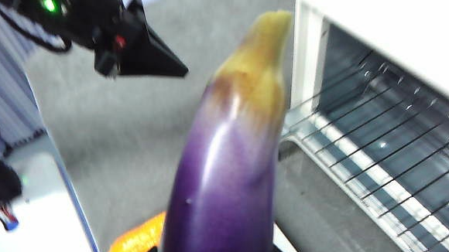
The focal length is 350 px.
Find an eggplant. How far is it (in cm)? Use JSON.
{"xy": [223, 212], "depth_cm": 8.6}
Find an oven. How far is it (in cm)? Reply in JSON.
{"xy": [389, 34], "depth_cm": 28.1}
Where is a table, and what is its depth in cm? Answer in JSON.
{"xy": [135, 135], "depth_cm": 53.8}
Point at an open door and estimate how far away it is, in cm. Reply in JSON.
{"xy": [343, 243], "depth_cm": 39.8}
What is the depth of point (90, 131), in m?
0.555
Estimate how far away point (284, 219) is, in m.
0.425
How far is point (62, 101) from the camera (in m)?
0.606
